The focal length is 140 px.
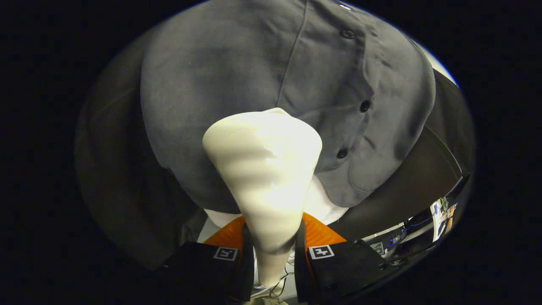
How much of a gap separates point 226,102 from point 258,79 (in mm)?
47

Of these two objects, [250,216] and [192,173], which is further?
[192,173]

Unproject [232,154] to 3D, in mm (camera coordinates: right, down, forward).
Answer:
(-32, -1, 100)

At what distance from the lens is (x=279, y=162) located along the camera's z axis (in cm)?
10.0

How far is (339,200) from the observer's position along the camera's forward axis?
0.736 ft

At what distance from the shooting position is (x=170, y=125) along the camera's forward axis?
0.138 metres

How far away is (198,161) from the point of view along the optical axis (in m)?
0.167

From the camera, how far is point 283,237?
0.304ft

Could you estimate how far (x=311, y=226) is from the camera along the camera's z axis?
107mm

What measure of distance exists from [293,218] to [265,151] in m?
0.066

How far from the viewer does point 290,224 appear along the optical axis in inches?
3.79

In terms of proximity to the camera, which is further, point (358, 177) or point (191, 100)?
point (358, 177)

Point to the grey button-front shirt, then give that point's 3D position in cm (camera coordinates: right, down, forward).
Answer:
[237, 80], at (-4.1, -9.4, 12.5)

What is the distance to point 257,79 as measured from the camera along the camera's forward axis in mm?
127

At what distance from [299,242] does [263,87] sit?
0.172 meters

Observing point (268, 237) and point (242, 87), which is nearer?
point (268, 237)

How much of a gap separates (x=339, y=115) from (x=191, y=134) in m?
0.190

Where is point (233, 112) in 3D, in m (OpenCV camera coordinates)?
(-0.047, -0.056, 0.144)
